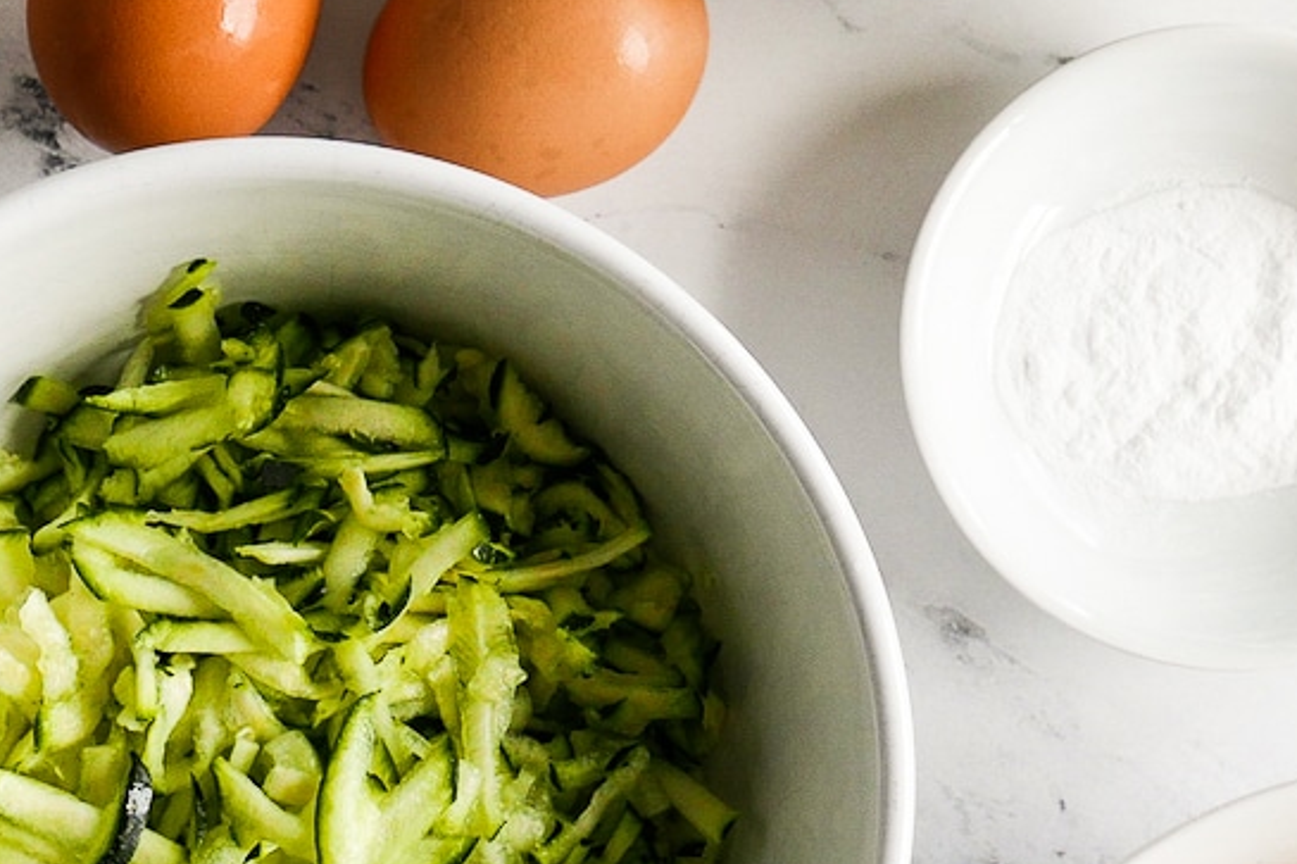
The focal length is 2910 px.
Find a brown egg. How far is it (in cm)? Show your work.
Position in the image: (541, 48)
Endpoints: (367, 89), (705, 10)
Span in the image = √((705 − 367)² + (89 − 10)²) = 347 px
Actual span ≈ 5.5 cm
Distance from the camera = focal length × actual span / span in the image = 2910 × 5.5 / 347 = 46.1 cm
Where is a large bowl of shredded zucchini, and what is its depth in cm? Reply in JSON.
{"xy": [274, 777], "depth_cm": 43.3}
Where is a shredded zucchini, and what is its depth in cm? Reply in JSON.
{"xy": [277, 767], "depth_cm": 43.3}
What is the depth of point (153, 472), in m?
0.444
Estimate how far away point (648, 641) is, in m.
0.450
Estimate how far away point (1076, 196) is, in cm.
48.9
